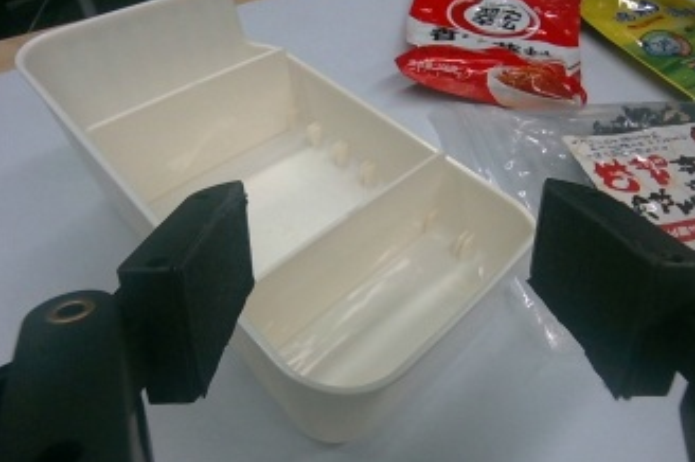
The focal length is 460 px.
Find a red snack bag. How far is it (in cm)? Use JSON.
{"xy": [494, 26], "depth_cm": 42.6}
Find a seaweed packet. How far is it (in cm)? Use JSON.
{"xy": [689, 45], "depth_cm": 39.5}
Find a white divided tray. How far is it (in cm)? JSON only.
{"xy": [191, 111], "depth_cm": 25.9}
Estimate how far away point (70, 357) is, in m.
0.06
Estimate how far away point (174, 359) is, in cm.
7.5
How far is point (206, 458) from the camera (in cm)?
19.0
